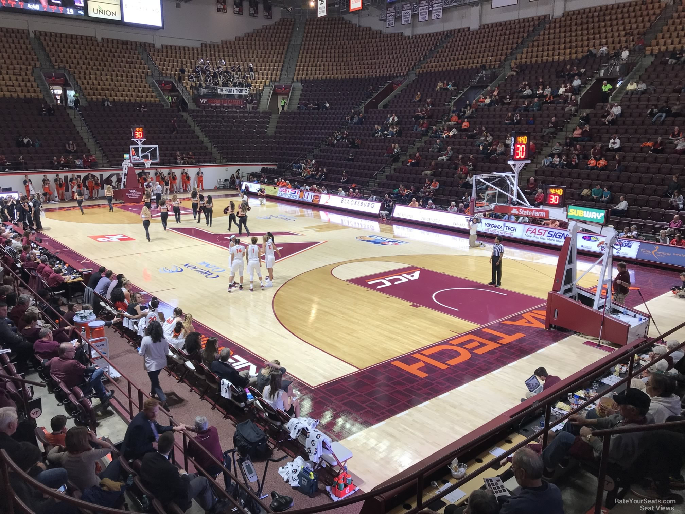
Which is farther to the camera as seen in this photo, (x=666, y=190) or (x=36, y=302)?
(x=666, y=190)

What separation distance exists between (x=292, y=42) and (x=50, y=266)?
129 ft

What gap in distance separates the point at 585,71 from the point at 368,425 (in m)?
26.4

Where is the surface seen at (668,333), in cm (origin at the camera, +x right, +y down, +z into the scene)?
(413, 97, 666)

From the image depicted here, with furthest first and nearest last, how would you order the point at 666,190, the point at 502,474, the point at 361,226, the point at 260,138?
the point at 260,138 → the point at 361,226 → the point at 666,190 → the point at 502,474

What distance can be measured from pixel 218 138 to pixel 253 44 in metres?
11.6

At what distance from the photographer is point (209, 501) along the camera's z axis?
5578mm

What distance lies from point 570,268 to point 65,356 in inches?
412

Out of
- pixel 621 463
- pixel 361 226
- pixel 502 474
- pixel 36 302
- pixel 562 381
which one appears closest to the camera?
pixel 621 463

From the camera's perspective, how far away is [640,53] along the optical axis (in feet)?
88.8

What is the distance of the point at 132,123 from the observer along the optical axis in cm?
3712

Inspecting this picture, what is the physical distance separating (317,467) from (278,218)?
21.2 meters

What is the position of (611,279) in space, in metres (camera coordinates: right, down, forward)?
(6.13, 0.51, 11.98)

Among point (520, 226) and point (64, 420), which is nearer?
point (64, 420)

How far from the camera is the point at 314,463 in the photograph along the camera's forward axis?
6707mm

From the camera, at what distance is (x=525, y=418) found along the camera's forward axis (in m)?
7.08

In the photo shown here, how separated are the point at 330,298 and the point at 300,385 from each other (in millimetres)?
5154

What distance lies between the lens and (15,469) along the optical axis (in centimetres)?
361

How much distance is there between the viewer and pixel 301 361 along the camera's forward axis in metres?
10.9

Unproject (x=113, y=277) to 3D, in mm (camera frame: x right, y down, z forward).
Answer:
(-5810, 513, 13344)

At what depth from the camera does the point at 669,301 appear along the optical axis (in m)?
14.7

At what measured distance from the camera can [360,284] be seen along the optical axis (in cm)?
1620

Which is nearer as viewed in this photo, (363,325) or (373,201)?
(363,325)
